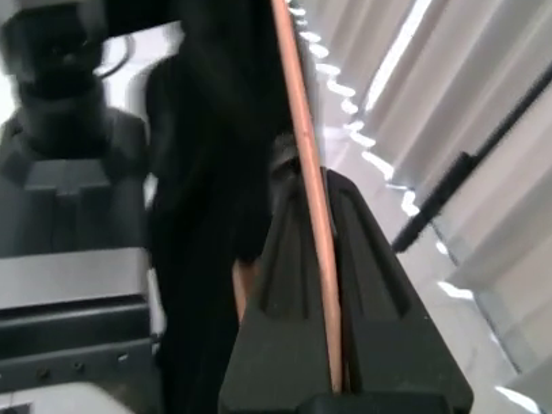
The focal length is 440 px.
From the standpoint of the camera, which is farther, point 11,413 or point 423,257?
point 423,257

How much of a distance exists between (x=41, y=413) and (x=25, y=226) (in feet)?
0.550

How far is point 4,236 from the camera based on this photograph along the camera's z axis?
395 millimetres

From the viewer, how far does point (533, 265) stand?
1.439 m

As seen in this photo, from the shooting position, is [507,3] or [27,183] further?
[507,3]

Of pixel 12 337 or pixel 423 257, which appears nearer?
pixel 12 337

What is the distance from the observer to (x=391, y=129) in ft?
6.598

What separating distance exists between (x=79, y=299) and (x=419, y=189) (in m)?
1.718

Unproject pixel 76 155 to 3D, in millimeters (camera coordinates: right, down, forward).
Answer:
(-208, -54, 457)

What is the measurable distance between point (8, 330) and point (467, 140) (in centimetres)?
165.0

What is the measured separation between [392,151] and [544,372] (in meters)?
1.072

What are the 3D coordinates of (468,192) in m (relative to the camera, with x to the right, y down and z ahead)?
(0.750, -0.058, 1.703)

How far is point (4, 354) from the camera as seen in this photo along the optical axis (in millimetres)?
352

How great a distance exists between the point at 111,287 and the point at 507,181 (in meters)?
1.490

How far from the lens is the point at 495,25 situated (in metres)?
1.501

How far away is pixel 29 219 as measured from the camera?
1.349 ft

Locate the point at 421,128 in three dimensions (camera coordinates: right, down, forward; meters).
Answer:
(0.608, -0.330, 1.832)

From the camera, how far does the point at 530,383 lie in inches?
53.26

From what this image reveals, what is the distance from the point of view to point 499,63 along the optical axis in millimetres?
1512

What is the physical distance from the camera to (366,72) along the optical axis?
2.209 m

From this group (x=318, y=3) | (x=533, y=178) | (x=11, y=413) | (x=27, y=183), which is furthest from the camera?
(x=318, y=3)

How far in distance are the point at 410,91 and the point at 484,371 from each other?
114.1 cm

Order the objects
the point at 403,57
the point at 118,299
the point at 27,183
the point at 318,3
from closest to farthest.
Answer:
1. the point at 118,299
2. the point at 27,183
3. the point at 403,57
4. the point at 318,3
